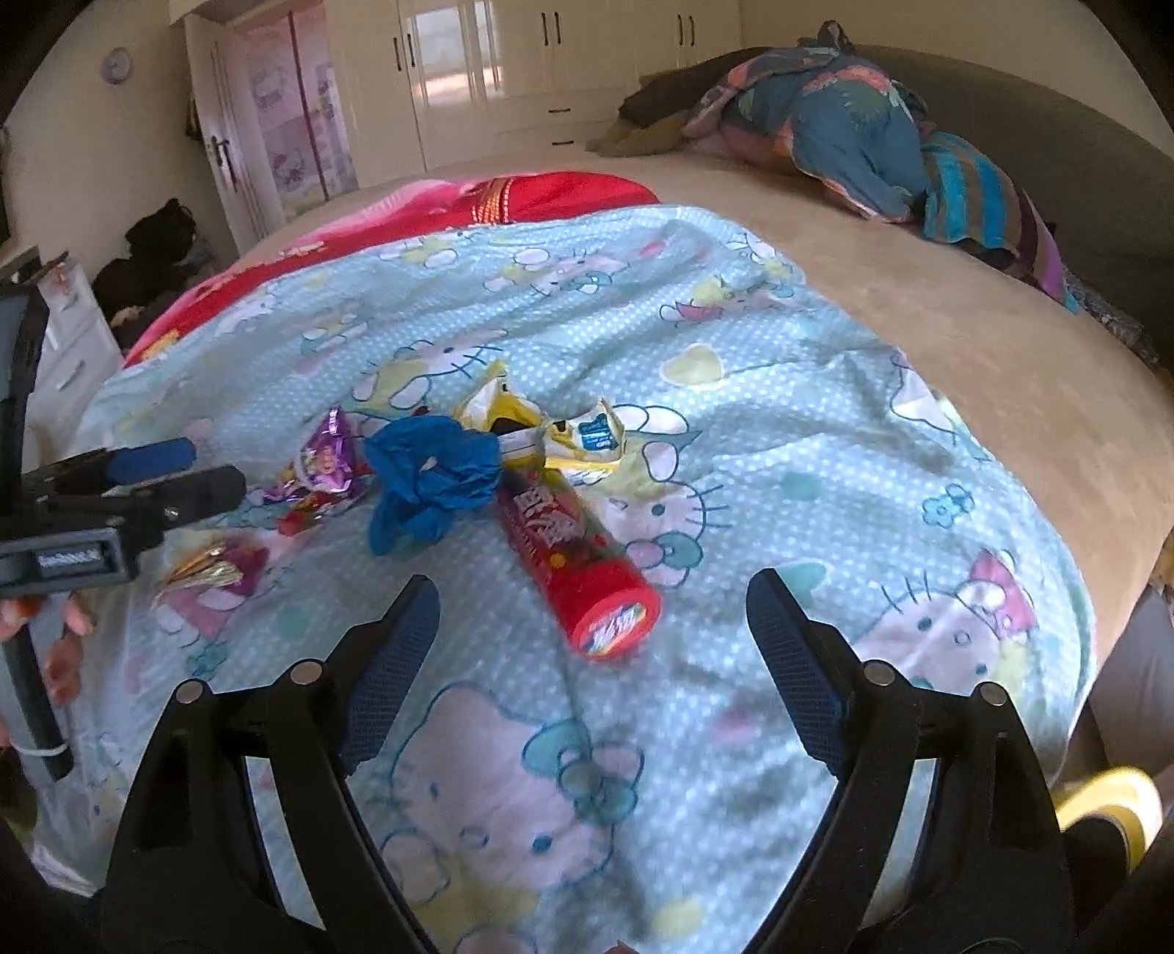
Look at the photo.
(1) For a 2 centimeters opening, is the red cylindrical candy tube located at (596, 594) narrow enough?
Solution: no
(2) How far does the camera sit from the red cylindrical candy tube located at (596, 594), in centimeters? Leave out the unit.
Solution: 14.3
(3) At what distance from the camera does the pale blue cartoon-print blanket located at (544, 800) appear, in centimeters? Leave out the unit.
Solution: 12.1
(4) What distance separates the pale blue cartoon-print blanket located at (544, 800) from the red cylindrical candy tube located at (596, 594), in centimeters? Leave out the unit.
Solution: 7.6
